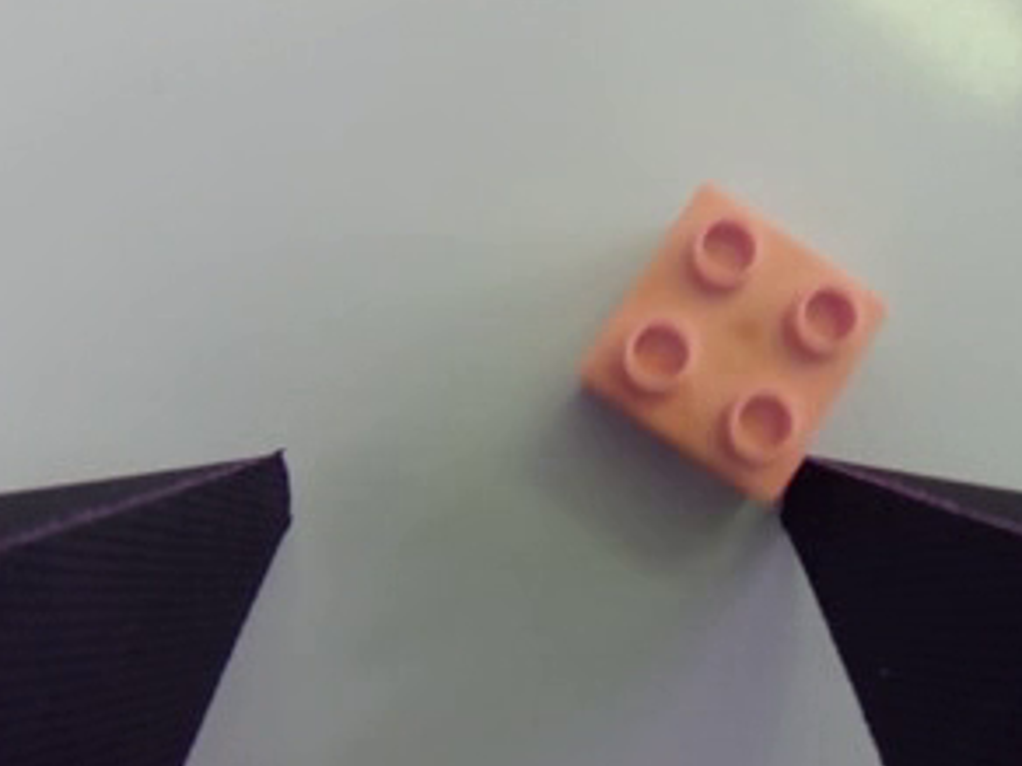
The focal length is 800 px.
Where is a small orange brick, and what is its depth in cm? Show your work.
Position in the image: (733, 337)
Endpoints: (669, 443), (801, 245)
Size in the image = √((801 − 669)² + (443 − 245)²) = 238 px
Physical size ≈ 3.0 cm
Distance = focal length × physical size ÷ size in the image = 800 × 3.0 ÷ 238 = 10.1 cm
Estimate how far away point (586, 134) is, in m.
0.128
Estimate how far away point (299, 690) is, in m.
0.113
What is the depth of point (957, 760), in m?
0.063
